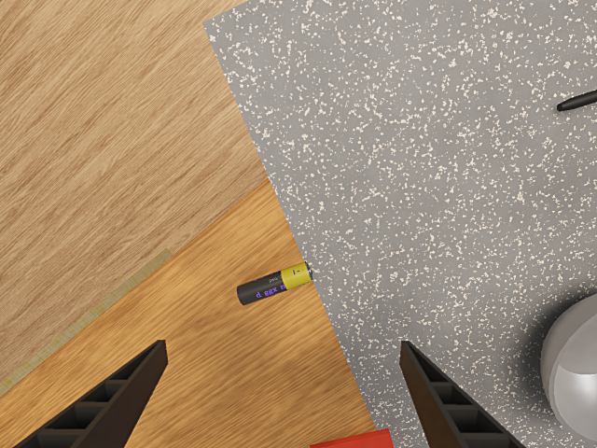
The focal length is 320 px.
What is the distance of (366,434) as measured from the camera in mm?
256

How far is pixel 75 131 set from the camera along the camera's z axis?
79.4cm

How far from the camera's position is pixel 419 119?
0.19 metres

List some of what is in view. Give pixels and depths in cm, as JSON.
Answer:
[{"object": "battery", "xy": [274, 283], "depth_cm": 20.8}]

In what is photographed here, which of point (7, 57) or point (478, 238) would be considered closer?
point (478, 238)

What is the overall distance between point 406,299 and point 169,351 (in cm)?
17.9

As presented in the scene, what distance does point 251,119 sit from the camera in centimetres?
19.5

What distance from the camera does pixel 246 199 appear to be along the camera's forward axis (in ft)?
0.69

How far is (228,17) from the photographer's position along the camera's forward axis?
18.0 centimetres

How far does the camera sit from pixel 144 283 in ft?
0.74

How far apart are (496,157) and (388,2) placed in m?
0.11

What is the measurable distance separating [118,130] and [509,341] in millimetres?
877

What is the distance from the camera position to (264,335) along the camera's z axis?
0.24 metres

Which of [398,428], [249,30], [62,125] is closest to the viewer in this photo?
[249,30]

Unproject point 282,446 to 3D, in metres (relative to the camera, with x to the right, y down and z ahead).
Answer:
(-0.013, 0.183, 0.264)

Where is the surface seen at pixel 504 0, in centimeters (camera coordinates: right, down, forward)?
(11.3, -12.3, 17.6)

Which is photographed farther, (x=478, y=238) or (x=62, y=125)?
(x=62, y=125)

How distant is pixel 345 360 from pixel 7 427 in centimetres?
28.2
